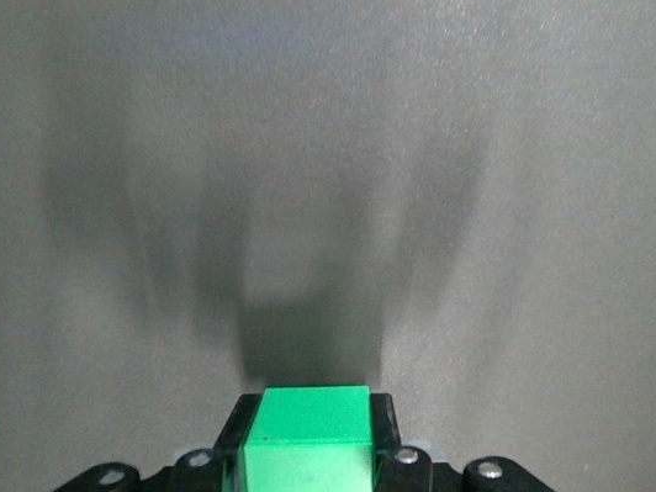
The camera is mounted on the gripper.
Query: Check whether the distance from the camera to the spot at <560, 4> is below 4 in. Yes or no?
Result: No
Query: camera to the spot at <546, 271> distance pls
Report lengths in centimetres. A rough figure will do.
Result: 16 cm
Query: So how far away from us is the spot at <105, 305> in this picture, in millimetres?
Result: 165 mm
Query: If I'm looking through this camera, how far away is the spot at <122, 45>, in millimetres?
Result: 147 mm
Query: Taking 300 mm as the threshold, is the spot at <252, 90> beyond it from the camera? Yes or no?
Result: No
